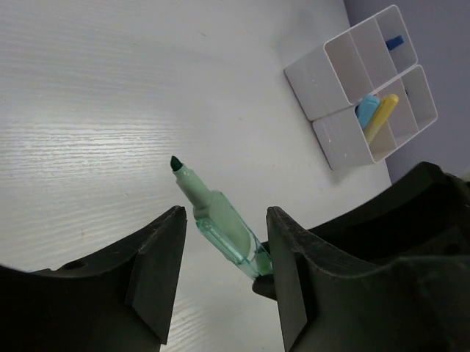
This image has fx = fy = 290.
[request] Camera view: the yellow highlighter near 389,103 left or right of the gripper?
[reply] right
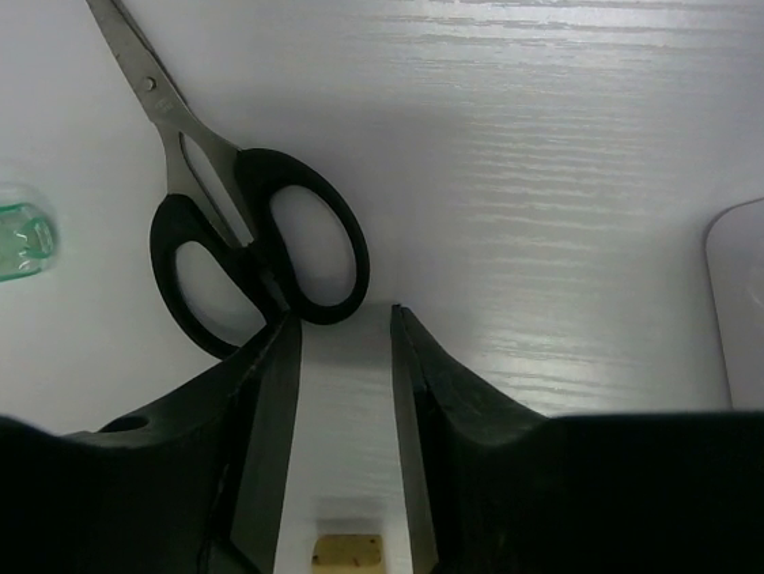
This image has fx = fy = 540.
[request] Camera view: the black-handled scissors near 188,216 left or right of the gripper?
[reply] left
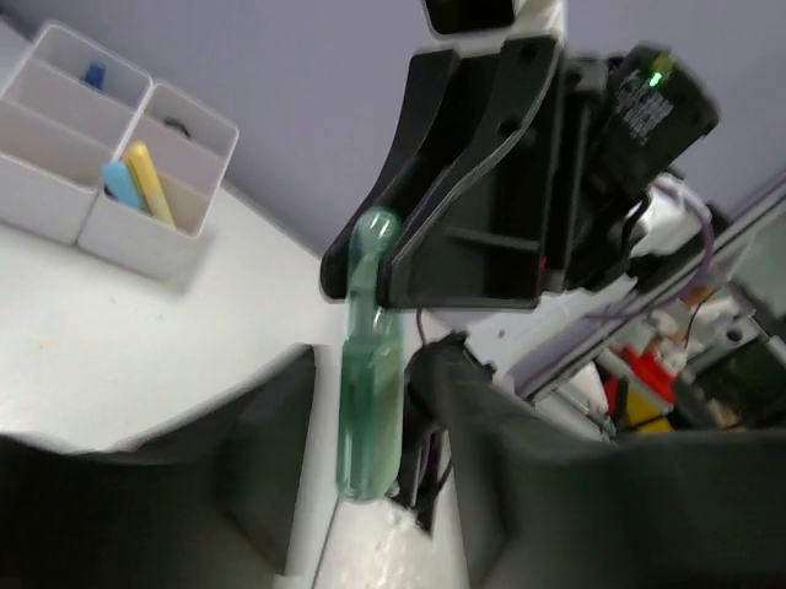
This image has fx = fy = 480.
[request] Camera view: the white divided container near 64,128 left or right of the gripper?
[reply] left
